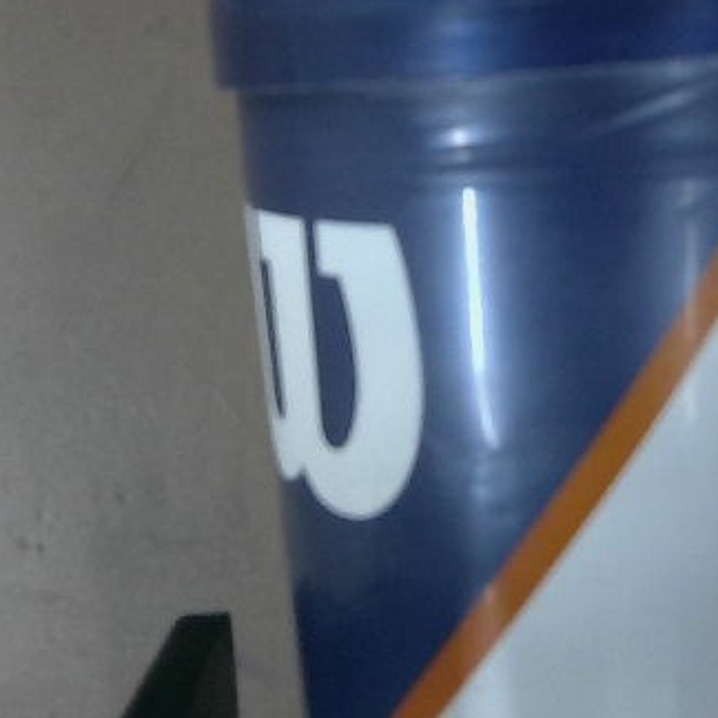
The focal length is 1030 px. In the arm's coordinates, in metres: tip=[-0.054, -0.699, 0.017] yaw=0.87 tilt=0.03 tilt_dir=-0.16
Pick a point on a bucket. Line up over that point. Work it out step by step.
Bucket: at (524, 393)
Spot straight below the gripper: (532, 586)
Offset right in the picture ≈ -0.005 m
Offset up in the picture ≈ 0.054 m
Picture right, in the arm's axes = (cos(yaw), sin(yaw)) = (cos(0.87), sin(0.87)) = (0.645, 0.764)
Picture up, in the arm's axes = (-sin(yaw), cos(yaw)) = (-0.764, 0.645)
Move = offset right * picture right + offset up * picture up = -0.005 * (0.645, 0.764) + 0.054 * (-0.764, 0.645) = (-0.044, 0.031) m
Goal = tip + move = (-0.054, -0.699) + (-0.044, 0.031) = (-0.098, -0.668) m
Length of the move = sqrt((-0.044)^2 + 0.031^2) = 0.054 m
Lined up already (within 0.02 m)? 0.054 >= 0.02, so no
